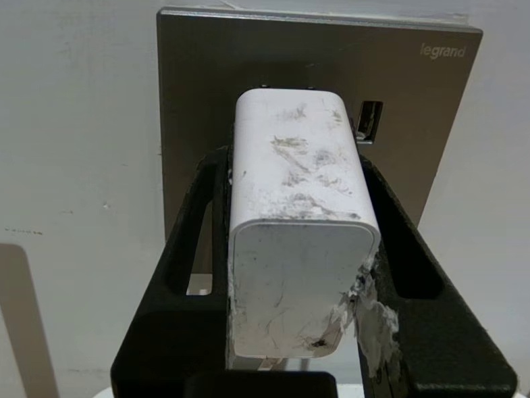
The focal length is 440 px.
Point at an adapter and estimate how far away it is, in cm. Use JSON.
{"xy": [302, 218], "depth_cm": 9.0}
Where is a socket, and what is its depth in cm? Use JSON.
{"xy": [422, 110], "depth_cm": 13.3}
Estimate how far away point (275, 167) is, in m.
0.10
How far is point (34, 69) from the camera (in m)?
0.13
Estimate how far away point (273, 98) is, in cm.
11.8
